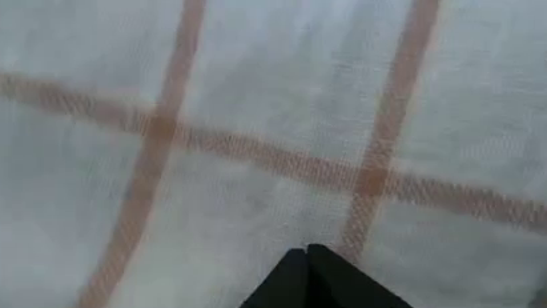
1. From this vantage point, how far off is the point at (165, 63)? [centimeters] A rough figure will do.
13 centimeters
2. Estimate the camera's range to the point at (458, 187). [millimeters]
113 millimeters
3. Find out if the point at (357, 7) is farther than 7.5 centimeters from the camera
yes
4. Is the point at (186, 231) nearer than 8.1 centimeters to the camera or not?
no
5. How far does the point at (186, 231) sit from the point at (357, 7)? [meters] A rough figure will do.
0.08 meters
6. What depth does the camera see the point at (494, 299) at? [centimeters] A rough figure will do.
11 centimeters
